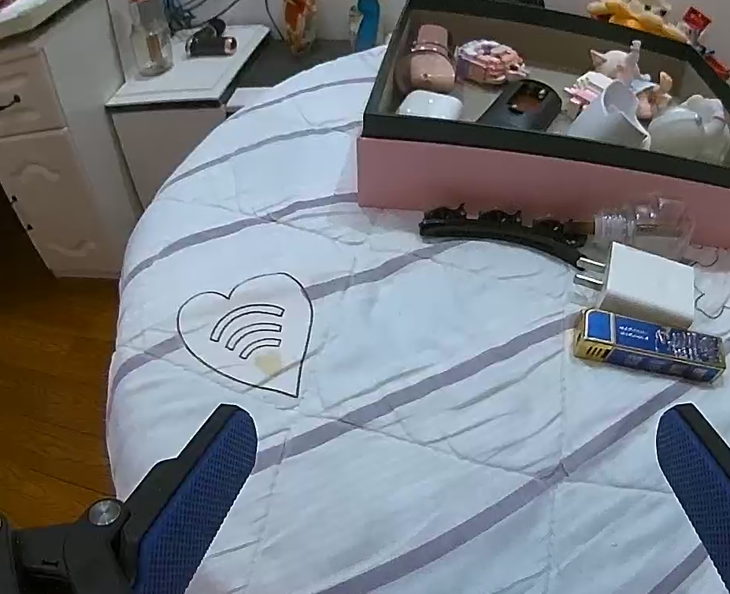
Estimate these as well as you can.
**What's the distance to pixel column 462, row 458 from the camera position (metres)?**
0.179 metres.

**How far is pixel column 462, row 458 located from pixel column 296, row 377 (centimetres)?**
Best guess: 7.6 centimetres.

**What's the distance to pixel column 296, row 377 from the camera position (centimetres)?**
Maybe 20.4 centimetres.

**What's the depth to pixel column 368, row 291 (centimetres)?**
Roughly 23.3 centimetres.

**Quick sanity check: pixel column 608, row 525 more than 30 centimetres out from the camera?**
nope

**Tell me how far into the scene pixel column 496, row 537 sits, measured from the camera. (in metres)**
Roughly 0.159 metres.

